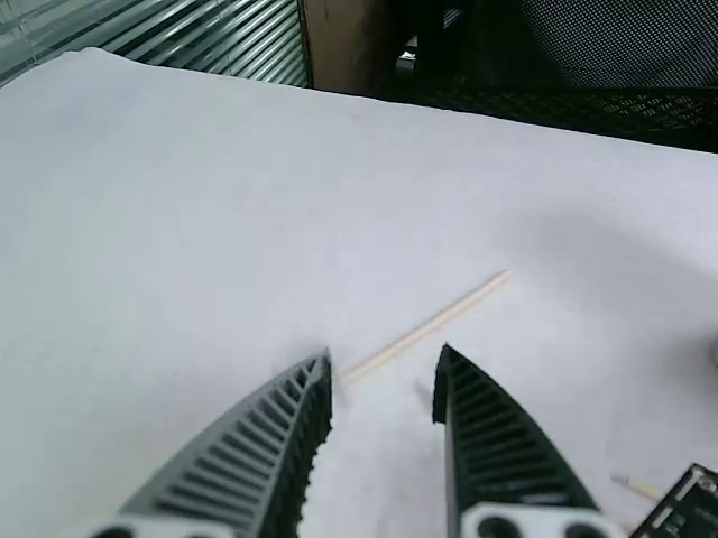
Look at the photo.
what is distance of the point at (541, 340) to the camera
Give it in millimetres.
About 255mm.
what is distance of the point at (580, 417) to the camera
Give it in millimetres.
About 227mm.
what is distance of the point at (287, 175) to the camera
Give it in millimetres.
About 344mm.
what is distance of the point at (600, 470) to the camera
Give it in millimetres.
About 211mm.
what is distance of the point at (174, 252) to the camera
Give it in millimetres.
About 293mm.
